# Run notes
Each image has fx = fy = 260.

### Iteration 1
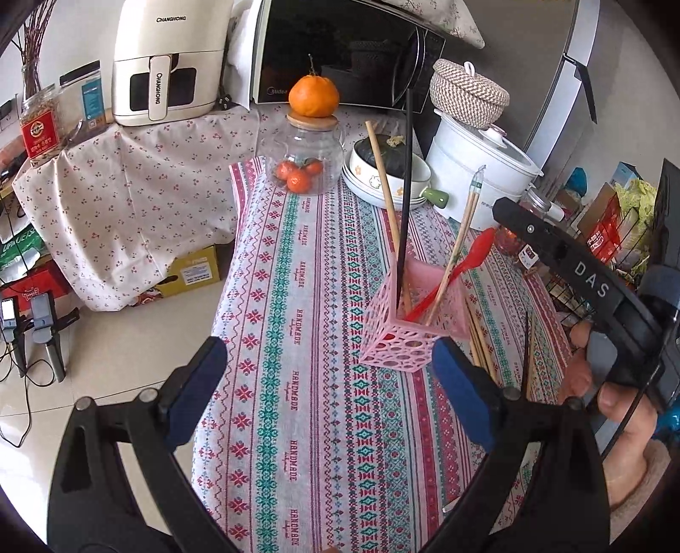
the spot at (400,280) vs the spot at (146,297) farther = The spot at (146,297).
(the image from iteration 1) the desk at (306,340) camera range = 26.9 cm.

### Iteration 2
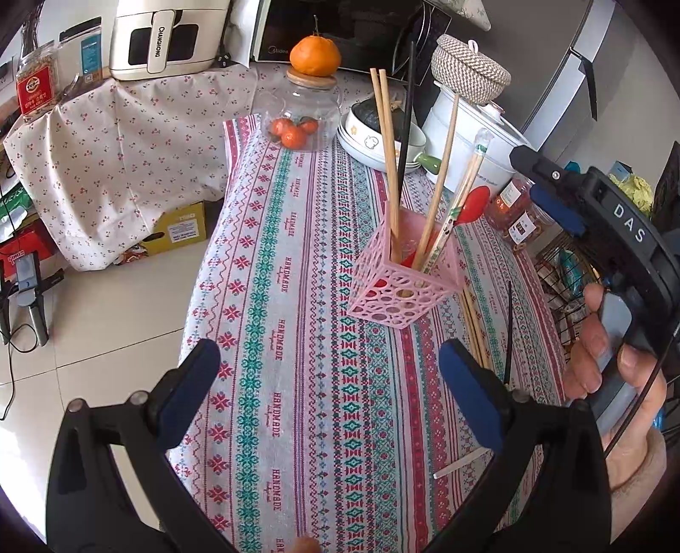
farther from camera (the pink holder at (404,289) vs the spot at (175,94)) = The spot at (175,94).
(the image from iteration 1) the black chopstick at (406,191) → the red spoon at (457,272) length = 10.1 cm.
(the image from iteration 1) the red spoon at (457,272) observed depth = 23.0 cm.

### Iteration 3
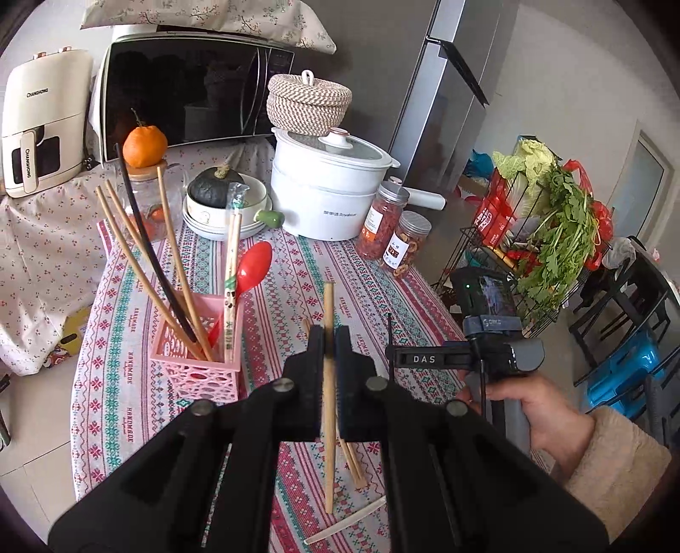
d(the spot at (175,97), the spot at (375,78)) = 50.5 cm.
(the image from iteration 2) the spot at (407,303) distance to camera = 23.0 cm.
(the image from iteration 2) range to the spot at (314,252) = 29.7 cm.
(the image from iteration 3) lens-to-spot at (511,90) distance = 172.3 cm.
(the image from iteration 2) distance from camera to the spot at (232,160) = 47.1 cm.
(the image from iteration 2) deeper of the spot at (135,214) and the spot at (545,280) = The spot at (545,280).
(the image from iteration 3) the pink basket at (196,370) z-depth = 18.7 cm.
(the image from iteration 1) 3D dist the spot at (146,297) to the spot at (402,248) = 62.1 cm.
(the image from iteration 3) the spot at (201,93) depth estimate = 41.3 cm.
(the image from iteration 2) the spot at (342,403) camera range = 21.4 cm.
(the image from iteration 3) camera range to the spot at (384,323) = 39.3 cm.
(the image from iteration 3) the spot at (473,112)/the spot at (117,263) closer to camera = The spot at (117,263).
